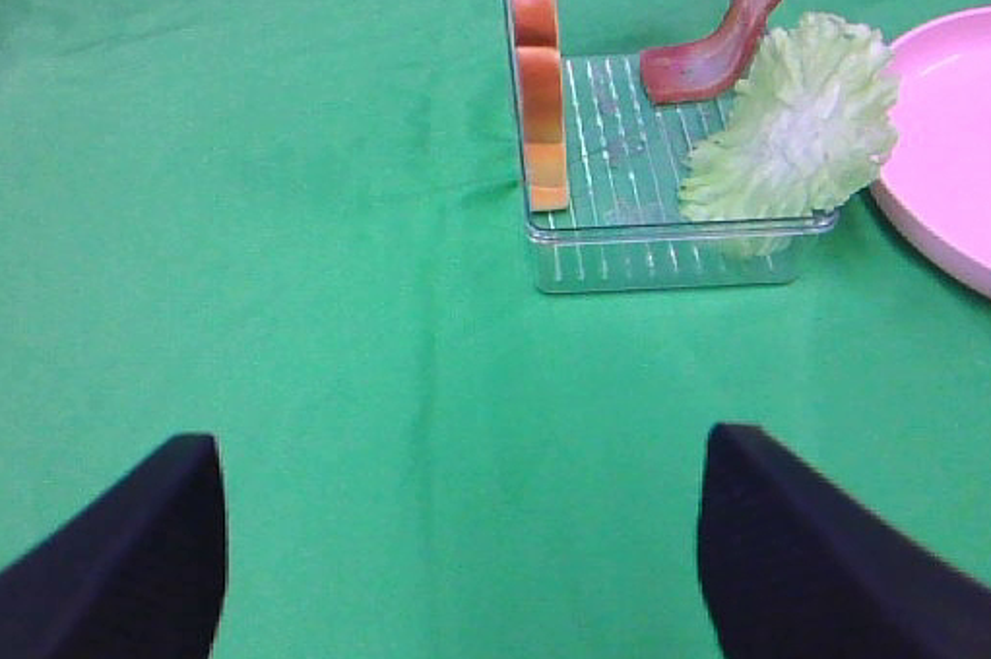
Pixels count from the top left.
### How far forward is the lettuce leaf, measured from the fingertips along where the gripper points? Use a full sentence.
Along the tool axis, the lettuce leaf sits beyond the tool tip by 327 mm.

### How would you describe where the upright bread slice is, relative to the fingers, on all three gripper axes? Use a full sentence.
To touch the upright bread slice, the robot must shift its gripper 36 mm right, 12 mm up and 306 mm forward.

### Relative to the hand, does the lettuce leaf fall on the left or right? Use a full sentence.
To grasp the lettuce leaf, the jaws have to slide right.

